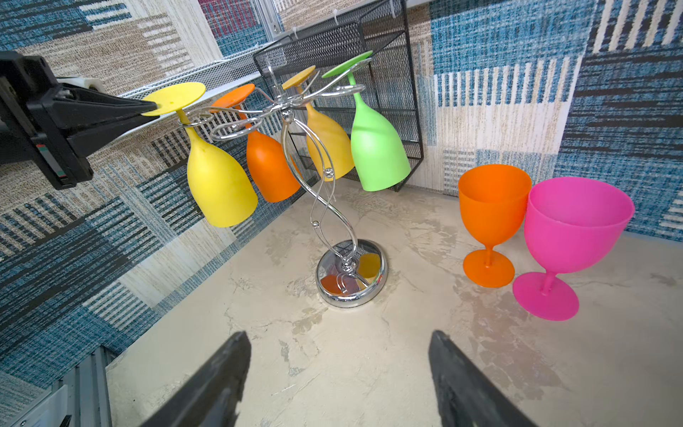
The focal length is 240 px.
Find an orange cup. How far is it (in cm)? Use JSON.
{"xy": [494, 187], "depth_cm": 35.5}
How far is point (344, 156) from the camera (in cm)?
43.3
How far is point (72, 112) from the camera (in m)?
0.215
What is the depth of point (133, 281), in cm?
57.1
